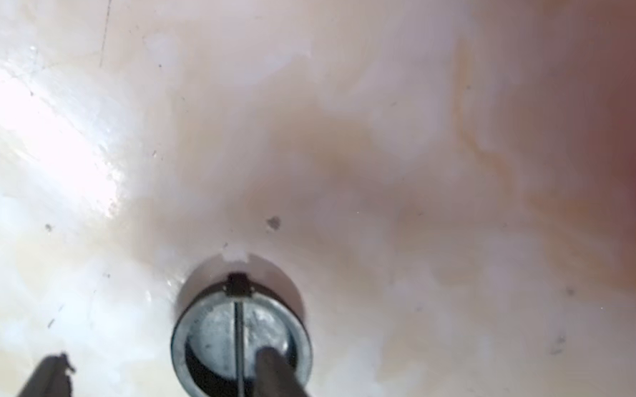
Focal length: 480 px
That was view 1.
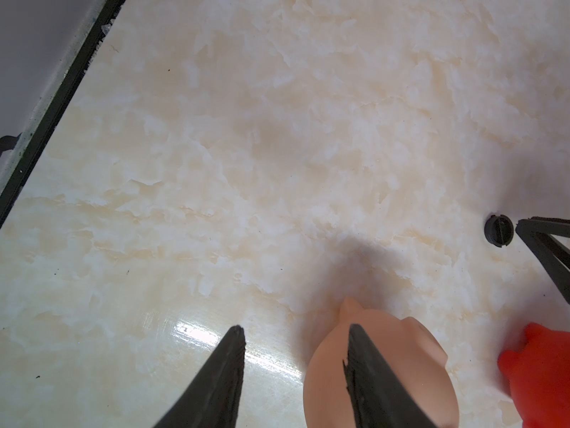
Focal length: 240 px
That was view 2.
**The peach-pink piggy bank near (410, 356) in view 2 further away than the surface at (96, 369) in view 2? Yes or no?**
No

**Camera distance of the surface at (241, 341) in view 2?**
Maybe 95 mm.

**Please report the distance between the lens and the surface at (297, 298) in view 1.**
Depth: 137 mm.

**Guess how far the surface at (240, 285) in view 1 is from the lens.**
Close to 130 mm.

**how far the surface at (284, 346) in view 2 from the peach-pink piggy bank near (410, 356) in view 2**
Straight line: 118 mm.

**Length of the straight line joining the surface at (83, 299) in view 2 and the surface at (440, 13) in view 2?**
Close to 457 mm.

